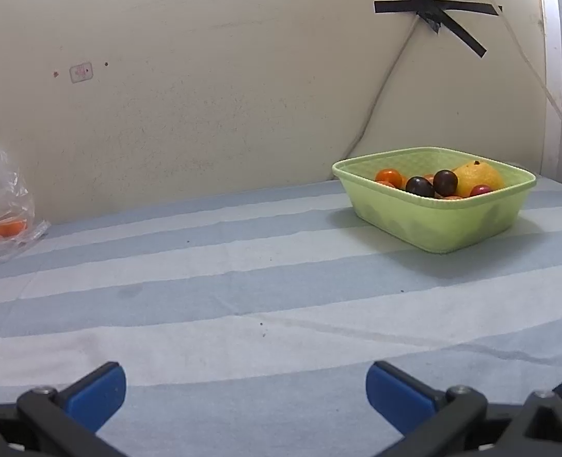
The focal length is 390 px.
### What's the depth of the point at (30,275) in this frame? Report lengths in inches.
about 14.0 in

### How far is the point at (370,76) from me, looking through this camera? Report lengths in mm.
about 511 mm

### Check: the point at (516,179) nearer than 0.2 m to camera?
nope

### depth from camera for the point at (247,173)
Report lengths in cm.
about 54.5 cm

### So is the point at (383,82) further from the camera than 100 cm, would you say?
nope

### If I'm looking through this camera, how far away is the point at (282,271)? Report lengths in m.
about 0.309 m

